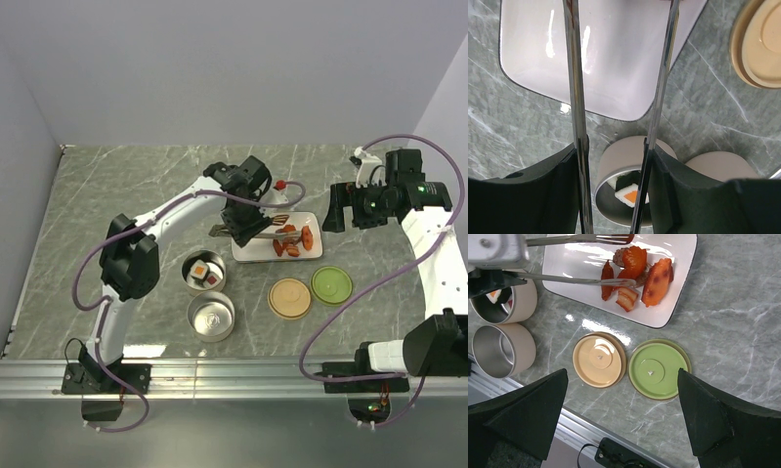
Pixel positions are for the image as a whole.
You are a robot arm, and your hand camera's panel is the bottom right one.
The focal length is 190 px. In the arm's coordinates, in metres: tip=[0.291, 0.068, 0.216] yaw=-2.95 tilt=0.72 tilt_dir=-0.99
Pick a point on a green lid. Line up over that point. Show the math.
Green lid: pixel (657, 369)
Going straight down, the gripper lands at: (663, 336)
Error right in the picture: about -0.006 m
Error up in the picture: about -0.058 m
Picture right, in the arm's axes = (cos(yaw), sin(yaw)) = (cos(-2.95), sin(-2.95)) = (-0.982, -0.190)
Picture up, in the arm's axes = (-sin(yaw), cos(yaw)) = (0.190, -0.982)
Move = error right * picture right + error up * picture up = -0.006 * (-0.982, -0.190) + (-0.058) * (0.190, -0.982) = (-0.005, 0.058) m
Goal = tip + move = (0.291, 0.068) + (-0.005, 0.058) = (0.286, 0.126) m
Distance to move = sqrt((-0.005)^2 + 0.058^2) = 0.058 m
Lined up before moving (within 0.02 m)? 0.058 >= 0.02, so no
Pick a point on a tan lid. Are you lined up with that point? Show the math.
Tan lid: pixel (600, 359)
Going straight down, the gripper lands at: (663, 336)
Error right in the picture: about -0.118 m
Error up in the picture: about -0.050 m
Picture right, in the arm's axes = (cos(yaw), sin(yaw)) = (cos(-2.95), sin(-2.95)) = (-0.982, -0.190)
Picture up, in the arm's axes = (-sin(yaw), cos(yaw)) = (0.190, -0.982)
Move = error right * picture right + error up * picture up = -0.118 * (-0.982, -0.190) + (-0.050) * (0.190, -0.982) = (0.106, 0.072) m
Goal = tip + move = (0.291, 0.068) + (0.106, 0.072) = (0.397, 0.140) m
Distance to move = sqrt(0.106^2 + 0.072^2) = 0.128 m
Lined up (within 0.02 m)? 0.128 >= 0.02, so no
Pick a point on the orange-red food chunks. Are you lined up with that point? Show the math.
Orange-red food chunks: pixel (636, 268)
Going straight down, the gripper lands at: (663, 336)
Error right in the picture: about -0.040 m
Error up in the picture: about 0.110 m
Picture right, in the arm's axes = (cos(yaw), sin(yaw)) = (cos(-2.95), sin(-2.95)) = (-0.982, -0.190)
Picture up, in the arm's axes = (-sin(yaw), cos(yaw)) = (0.190, -0.982)
Move = error right * picture right + error up * picture up = -0.040 * (-0.982, -0.190) + 0.110 * (0.190, -0.982) = (0.060, -0.100) m
Goal = tip + move = (0.291, 0.068) + (0.060, -0.100) = (0.351, -0.032) m
Distance to move = sqrt(0.060^2 + (-0.100)^2) = 0.117 m
Lined up (within 0.02 m)? 0.117 >= 0.02, so no
